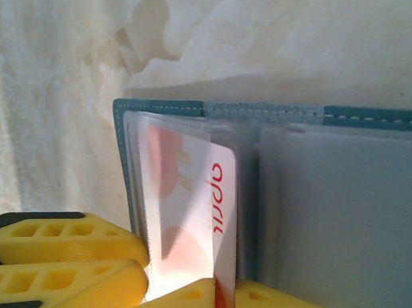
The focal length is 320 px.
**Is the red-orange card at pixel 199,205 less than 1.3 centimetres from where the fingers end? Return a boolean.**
False

